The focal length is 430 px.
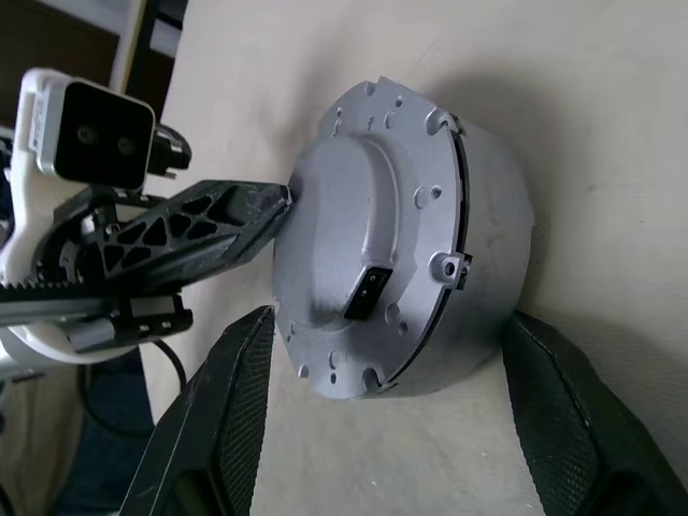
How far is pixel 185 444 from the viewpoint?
0.06 m

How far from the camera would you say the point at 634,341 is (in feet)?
0.28

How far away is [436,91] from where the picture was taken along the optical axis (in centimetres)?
14.7

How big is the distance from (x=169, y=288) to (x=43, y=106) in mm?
77

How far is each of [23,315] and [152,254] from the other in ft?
0.15

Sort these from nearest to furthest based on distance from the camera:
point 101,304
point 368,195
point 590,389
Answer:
point 590,389 → point 368,195 → point 101,304

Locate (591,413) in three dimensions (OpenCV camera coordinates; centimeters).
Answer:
(4.1, 2.6, 6.7)

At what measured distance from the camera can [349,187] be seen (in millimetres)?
106

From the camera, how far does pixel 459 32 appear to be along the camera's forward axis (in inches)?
5.64

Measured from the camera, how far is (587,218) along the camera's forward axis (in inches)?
3.85

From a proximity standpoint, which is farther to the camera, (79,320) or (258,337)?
(79,320)

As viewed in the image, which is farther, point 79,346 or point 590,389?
point 79,346

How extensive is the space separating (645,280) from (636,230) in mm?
11

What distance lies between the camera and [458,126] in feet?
0.29

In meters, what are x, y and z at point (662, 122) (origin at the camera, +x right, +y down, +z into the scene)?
(0.069, -0.028, 0.089)

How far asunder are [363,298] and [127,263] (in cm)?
9.3

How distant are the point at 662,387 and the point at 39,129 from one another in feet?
0.64

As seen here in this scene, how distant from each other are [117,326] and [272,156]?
14.7 cm

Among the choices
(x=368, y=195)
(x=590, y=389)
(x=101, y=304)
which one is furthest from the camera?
(x=101, y=304)

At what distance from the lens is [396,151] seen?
0.326 ft

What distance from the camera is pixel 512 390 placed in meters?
0.09

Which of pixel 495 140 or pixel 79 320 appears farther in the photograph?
pixel 79 320

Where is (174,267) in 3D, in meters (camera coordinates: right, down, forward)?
(-0.055, 0.004, 0.142)
